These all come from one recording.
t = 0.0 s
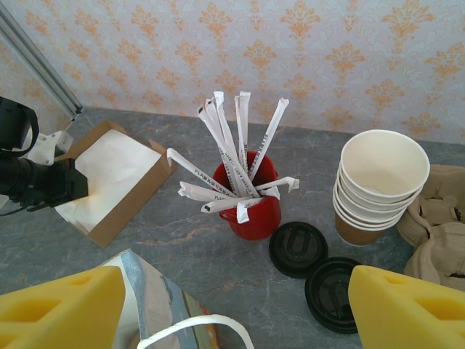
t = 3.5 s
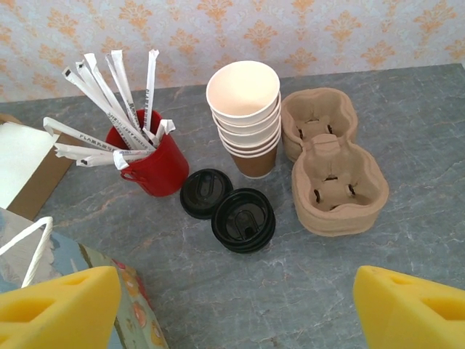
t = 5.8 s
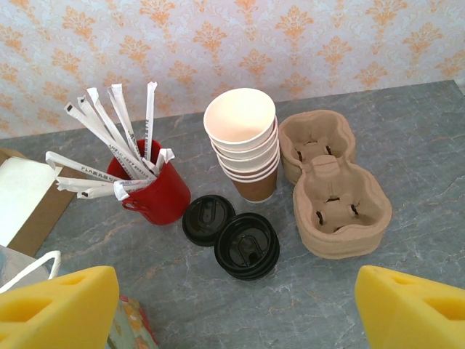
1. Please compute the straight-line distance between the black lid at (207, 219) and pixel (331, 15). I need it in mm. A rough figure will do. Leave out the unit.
383
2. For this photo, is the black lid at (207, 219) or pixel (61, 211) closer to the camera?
black lid at (207, 219)
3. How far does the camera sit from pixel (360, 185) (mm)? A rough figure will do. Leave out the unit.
363
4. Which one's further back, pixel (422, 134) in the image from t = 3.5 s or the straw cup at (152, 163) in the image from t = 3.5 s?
pixel (422, 134) in the image from t = 3.5 s
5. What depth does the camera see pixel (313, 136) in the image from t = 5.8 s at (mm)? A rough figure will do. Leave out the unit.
455
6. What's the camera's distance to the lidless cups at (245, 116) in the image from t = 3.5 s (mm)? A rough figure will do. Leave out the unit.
314
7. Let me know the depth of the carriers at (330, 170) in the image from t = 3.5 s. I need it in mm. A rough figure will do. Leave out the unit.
386
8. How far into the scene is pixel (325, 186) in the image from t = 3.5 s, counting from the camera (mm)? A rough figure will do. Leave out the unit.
388
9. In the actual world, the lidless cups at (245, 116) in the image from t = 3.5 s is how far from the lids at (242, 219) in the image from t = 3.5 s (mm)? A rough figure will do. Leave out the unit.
163
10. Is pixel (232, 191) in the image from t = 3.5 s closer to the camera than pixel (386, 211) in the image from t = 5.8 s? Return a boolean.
False
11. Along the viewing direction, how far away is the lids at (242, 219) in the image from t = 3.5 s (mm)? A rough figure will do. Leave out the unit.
413
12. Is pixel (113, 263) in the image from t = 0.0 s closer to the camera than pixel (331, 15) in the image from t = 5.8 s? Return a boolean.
True
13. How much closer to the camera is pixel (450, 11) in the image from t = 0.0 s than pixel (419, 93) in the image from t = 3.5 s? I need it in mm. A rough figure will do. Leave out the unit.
151
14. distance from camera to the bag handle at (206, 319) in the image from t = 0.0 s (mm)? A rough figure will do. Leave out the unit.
145
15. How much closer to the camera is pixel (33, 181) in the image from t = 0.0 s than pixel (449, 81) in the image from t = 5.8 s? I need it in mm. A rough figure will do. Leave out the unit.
129
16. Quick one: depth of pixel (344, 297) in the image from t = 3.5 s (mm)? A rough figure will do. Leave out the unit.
371
